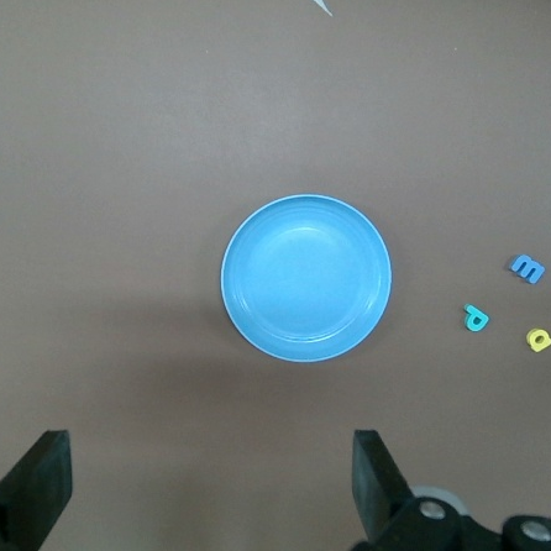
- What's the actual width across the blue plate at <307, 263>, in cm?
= 19.6
